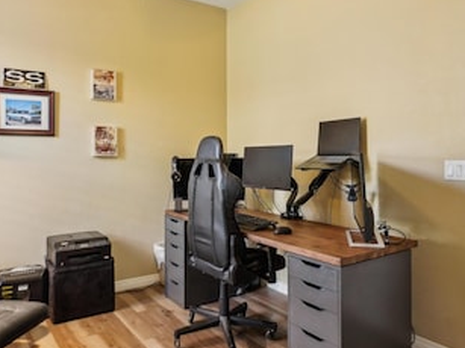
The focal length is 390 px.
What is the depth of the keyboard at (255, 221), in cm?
279.6
